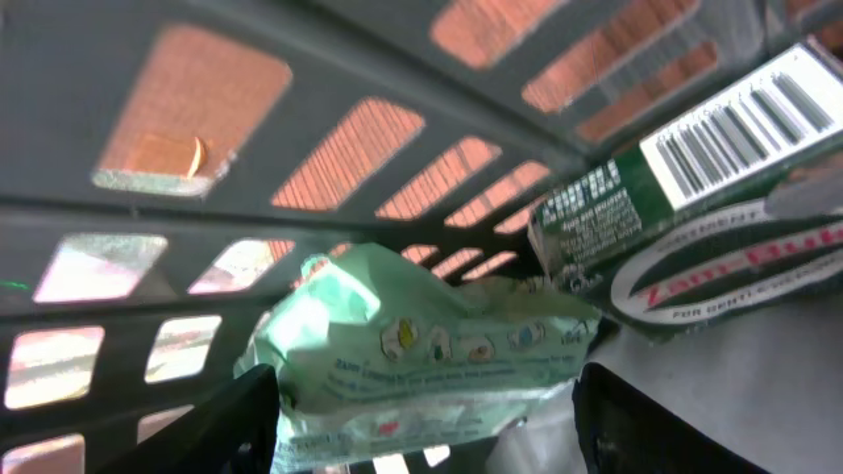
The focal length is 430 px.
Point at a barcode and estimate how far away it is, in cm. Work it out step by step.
Position in the image: (777, 112)
Edges: (726, 90), (768, 164)
Apparent size = sqrt((768 - 726)**2 + (164 - 90)**2) = 85 px
Physical size ~ 1.6 cm
Depth = focal length * physical size / apparent size = 430 * 1.6 / 85 = 8.1 cm
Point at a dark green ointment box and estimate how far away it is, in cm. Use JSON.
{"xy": [692, 235], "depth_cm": 8.9}
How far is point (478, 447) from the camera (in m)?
0.177
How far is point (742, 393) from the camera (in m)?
0.128
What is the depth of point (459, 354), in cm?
10.9
